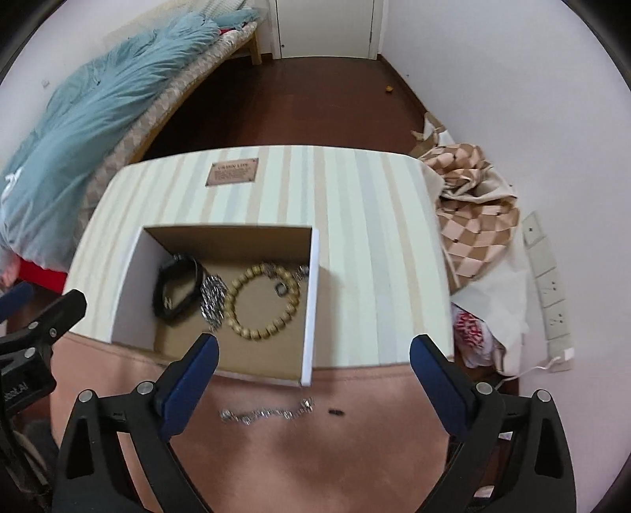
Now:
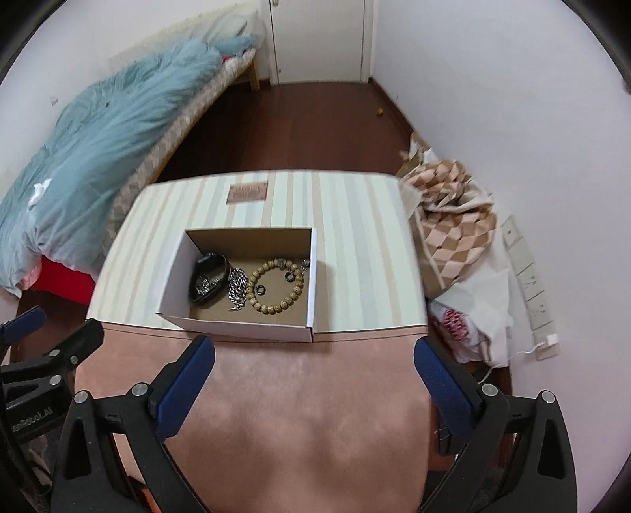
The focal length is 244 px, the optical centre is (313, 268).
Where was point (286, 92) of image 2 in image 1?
[289, 67]
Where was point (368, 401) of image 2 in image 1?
[377, 451]
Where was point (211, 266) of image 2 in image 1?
[180, 271]
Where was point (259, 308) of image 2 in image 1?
[240, 332]
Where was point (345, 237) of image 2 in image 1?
[356, 234]
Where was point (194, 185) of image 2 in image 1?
[171, 164]
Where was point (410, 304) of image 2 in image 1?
[438, 329]
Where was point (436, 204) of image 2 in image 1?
[453, 192]
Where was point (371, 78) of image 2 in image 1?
[380, 55]
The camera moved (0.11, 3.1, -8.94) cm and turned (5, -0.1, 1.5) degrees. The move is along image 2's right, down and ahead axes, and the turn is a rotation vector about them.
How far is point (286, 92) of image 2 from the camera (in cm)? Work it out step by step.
Match in image 1: (289, 67)
Lens distortion: too large to triangulate
Depth by eye ≈ 168.3 cm
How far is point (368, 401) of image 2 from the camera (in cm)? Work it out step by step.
Match in image 1: (377, 451)
Lens distortion: too large to triangulate
Depth by eye ≈ 25.1 cm
